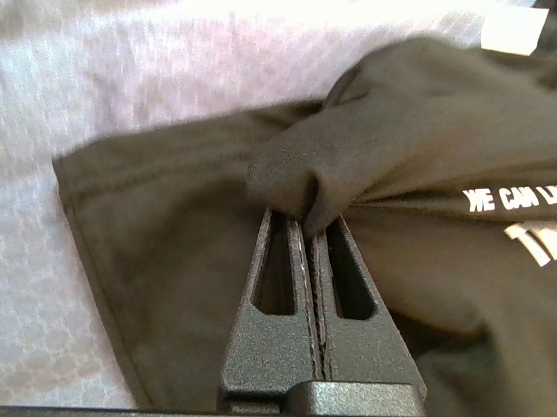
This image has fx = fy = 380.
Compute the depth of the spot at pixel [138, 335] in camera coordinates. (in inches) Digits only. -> 5.0
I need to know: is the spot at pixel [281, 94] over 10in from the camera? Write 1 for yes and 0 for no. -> 0
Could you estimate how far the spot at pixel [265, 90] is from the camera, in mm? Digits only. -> 160
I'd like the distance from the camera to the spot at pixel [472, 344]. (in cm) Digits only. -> 14.2
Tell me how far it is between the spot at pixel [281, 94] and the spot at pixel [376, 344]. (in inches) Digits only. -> 4.6
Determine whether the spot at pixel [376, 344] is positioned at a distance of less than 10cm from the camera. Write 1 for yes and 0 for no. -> 1
